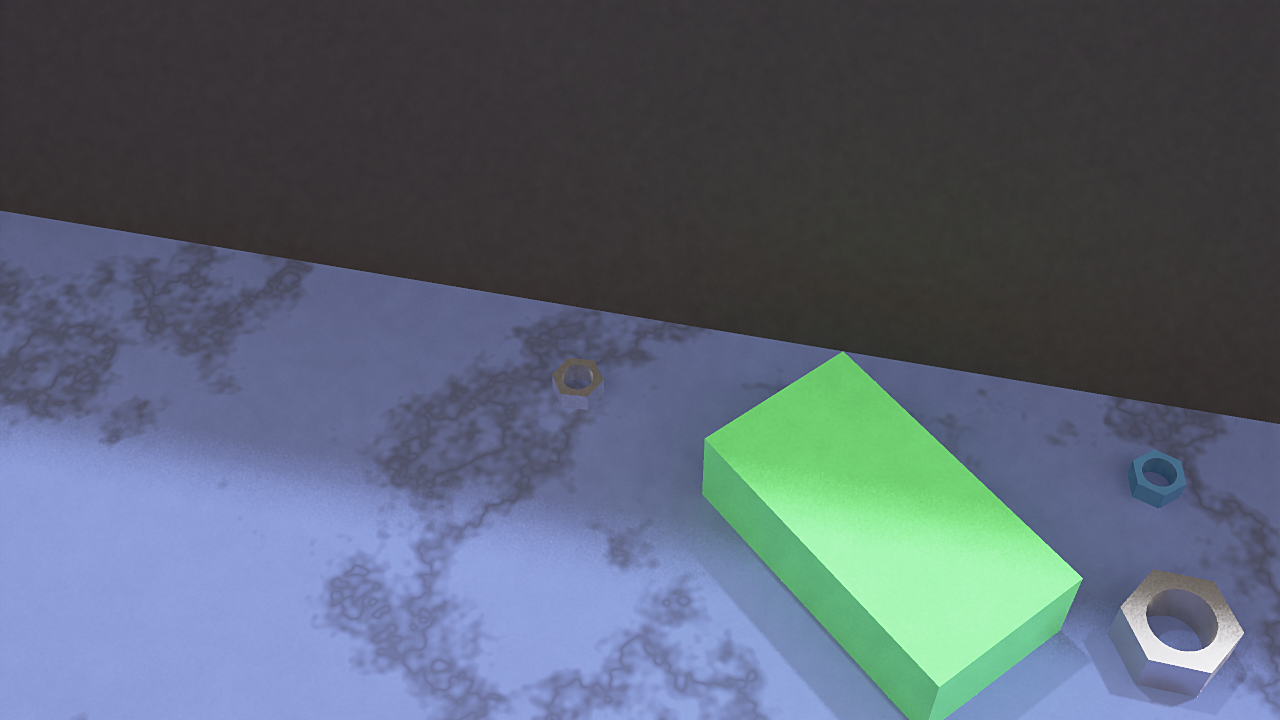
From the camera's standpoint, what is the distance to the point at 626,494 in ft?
1.032

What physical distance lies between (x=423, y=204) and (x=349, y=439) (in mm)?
52

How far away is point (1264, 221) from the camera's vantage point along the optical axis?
282mm

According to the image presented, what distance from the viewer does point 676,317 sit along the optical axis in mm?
340

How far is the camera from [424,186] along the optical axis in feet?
1.064

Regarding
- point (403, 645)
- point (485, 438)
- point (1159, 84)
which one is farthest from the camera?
point (485, 438)

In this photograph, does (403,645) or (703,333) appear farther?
(703,333)

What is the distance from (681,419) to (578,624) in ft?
0.171

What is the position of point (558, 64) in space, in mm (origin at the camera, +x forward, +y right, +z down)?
(289, -15, -55)

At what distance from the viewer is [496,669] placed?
0.291 metres

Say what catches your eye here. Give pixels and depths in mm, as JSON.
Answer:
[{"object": "block", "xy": [887, 538], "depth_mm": 285}]

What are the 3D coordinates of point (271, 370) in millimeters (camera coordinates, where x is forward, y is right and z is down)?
(334, -79, 2)

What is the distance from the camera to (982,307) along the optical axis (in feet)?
1.037

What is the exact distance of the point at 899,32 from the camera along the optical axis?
266 millimetres

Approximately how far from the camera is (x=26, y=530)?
31.0 centimetres

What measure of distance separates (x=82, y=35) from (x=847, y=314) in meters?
0.165

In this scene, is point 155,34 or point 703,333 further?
point 703,333
